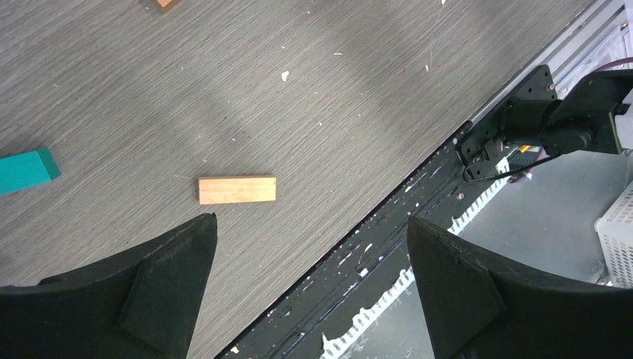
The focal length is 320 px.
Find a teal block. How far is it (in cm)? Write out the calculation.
Position in the image: (26, 171)
Edges: (22, 153), (31, 187)
Span in the image = sqrt((31 - 22)^2 + (187 - 153)^2) = 35 px
Physical span ≈ 2.6 cm
Depth = focal length * physical span / span in the image = 320 * 2.6 / 35 = 23.8 cm
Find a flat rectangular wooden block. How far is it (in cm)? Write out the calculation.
Position in the image: (237, 190)
Edges: (197, 191), (276, 188)
Span in the image = sqrt((276 - 197)^2 + (191 - 188)^2) = 79 px
Physical span ≈ 7.5 cm
Depth = focal length * physical span / span in the image = 320 * 7.5 / 79 = 30.4 cm
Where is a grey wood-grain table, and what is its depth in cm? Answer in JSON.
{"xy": [336, 90], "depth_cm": 35.4}
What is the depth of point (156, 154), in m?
0.294
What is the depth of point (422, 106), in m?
0.405
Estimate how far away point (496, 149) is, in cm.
46.1
